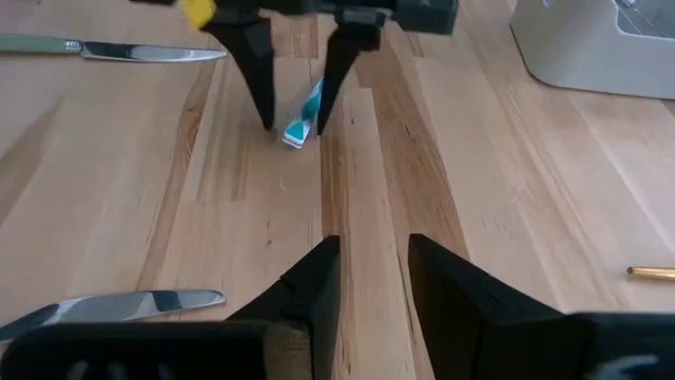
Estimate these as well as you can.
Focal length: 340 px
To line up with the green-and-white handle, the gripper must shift left.
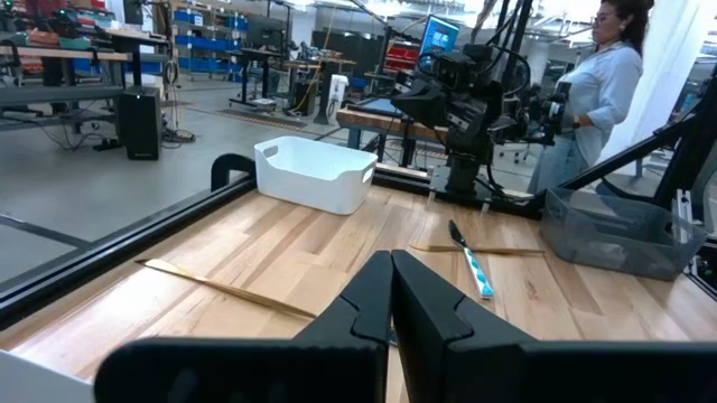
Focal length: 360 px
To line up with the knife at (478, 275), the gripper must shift right.
